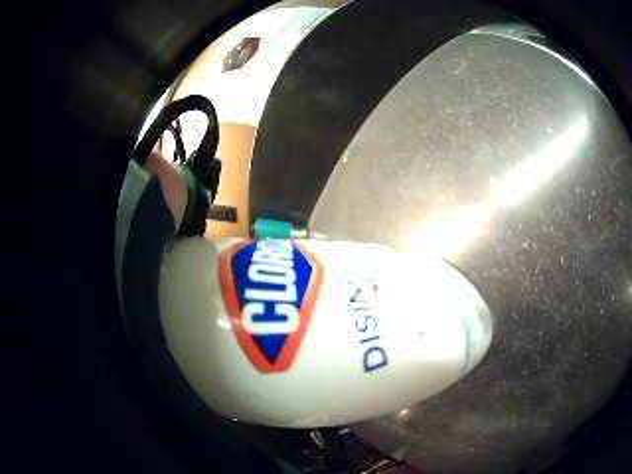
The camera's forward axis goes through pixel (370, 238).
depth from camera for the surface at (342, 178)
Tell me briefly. Approximately 30.7 cm.
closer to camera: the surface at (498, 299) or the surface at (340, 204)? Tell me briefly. I'd say the surface at (498, 299).
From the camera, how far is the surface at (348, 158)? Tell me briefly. Maybe 30.3 cm.
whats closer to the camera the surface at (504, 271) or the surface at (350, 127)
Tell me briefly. The nearer one is the surface at (504, 271).
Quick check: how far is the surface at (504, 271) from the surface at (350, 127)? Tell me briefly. Looks like 32.9 cm.
